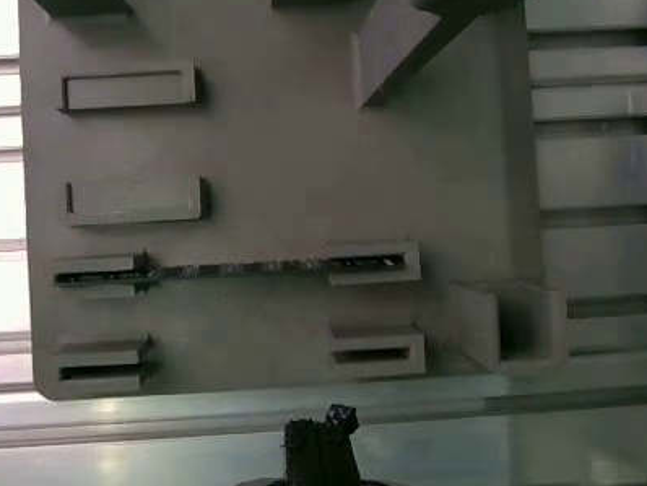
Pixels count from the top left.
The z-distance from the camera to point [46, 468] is 0.271 meters.
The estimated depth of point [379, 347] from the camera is 0.252 meters.
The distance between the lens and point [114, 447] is 0.273 meters.
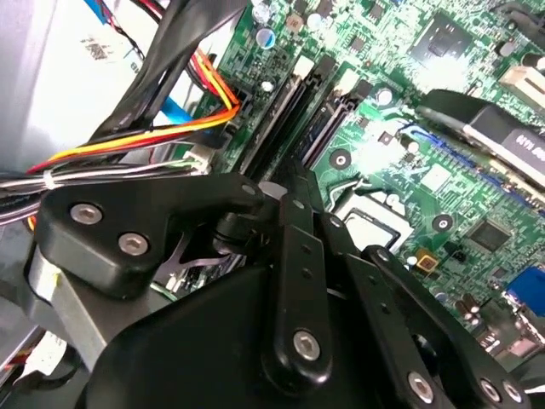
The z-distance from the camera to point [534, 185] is 0.114 meters.
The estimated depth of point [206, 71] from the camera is 0.130 meters.
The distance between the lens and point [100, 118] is 0.195 meters.
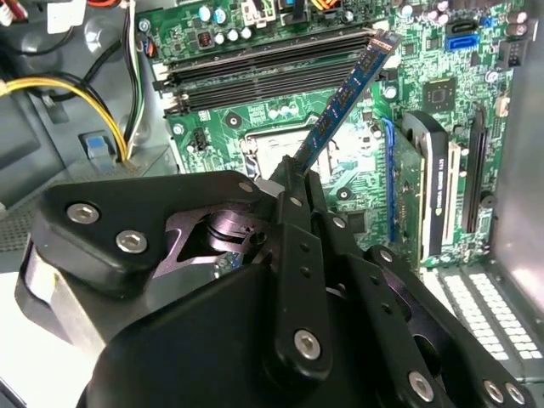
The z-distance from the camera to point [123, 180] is 0.089 meters.
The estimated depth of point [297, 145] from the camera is 0.254 meters.
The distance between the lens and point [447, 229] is 0.271 meters.
